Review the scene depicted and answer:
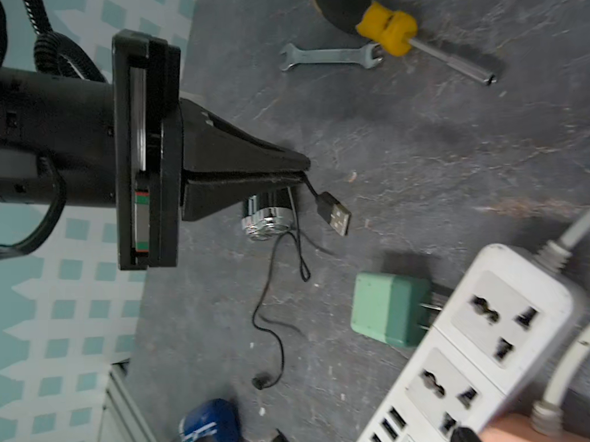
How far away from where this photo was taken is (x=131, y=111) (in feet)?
0.59

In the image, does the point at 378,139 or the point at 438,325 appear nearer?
the point at 438,325

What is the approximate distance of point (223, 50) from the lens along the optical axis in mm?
516

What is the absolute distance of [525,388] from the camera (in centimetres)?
18.9

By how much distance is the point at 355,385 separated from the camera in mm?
278

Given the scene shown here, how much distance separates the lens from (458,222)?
23.5 cm

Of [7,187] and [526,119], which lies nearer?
[7,187]

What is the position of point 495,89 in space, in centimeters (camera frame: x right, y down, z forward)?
(12.4, -7.5, 23.0)

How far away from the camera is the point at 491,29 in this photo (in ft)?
0.78

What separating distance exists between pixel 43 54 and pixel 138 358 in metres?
0.50

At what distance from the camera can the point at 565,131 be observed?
196mm

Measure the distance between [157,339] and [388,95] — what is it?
452 millimetres

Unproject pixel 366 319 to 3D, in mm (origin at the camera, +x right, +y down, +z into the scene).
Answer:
(48, 62, 248)

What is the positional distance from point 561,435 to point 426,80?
219 mm

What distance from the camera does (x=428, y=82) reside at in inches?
10.54

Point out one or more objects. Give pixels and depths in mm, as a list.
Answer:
- green adapter [387, 311]: 235 mm
- white power strip [461, 380]: 188 mm
- yellow screwdriver [385, 28]: 272 mm

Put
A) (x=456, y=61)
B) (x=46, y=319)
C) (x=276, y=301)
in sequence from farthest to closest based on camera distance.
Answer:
(x=46, y=319)
(x=276, y=301)
(x=456, y=61)

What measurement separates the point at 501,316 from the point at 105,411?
714 millimetres
